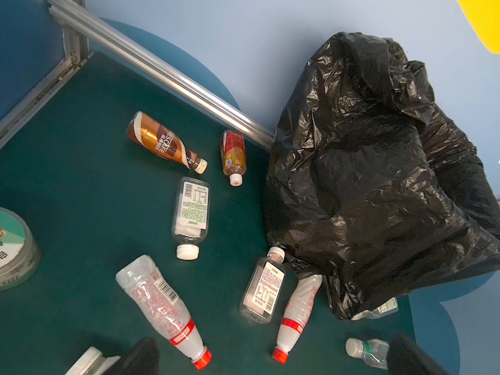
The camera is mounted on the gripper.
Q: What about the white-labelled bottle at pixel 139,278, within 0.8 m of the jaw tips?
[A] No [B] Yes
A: [B]
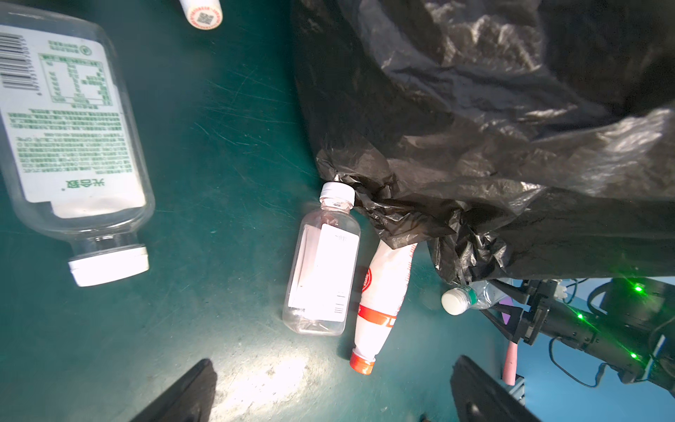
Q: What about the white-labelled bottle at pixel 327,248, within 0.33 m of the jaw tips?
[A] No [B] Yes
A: [B]
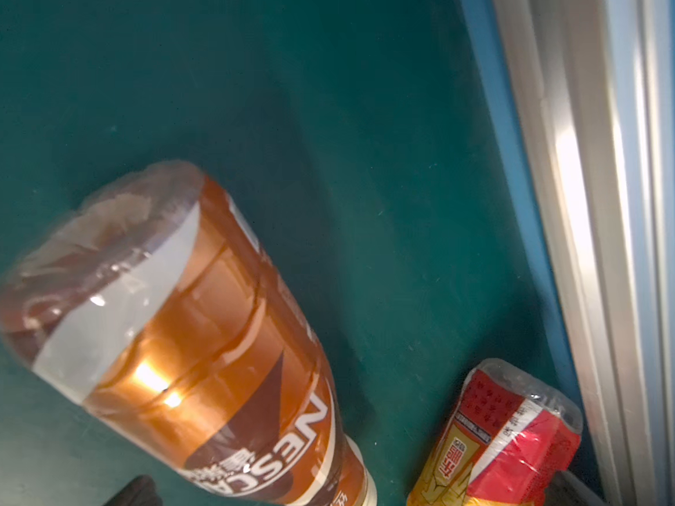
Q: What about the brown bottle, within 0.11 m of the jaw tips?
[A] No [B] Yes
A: [B]
